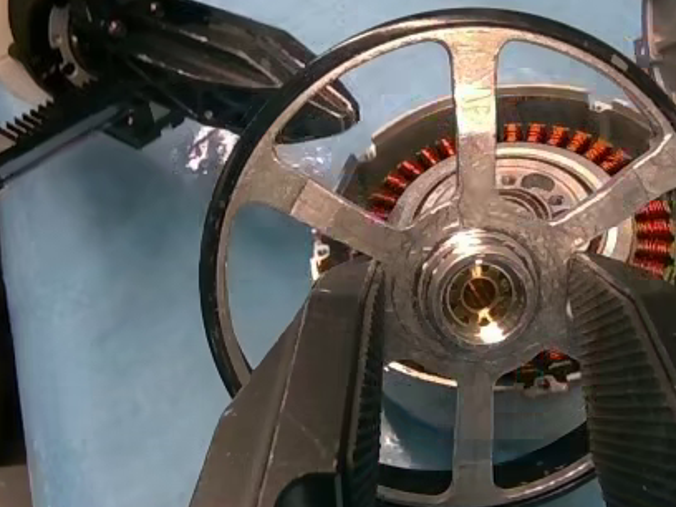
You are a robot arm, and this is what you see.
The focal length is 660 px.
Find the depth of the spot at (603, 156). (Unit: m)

0.151 meters

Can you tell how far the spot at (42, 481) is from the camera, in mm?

182 millimeters

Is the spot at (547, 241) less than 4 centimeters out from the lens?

no

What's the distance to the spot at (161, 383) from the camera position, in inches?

7.4 inches

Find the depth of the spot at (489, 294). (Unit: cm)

9.8 centimeters

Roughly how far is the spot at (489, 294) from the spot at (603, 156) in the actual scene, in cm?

7.3 centimeters

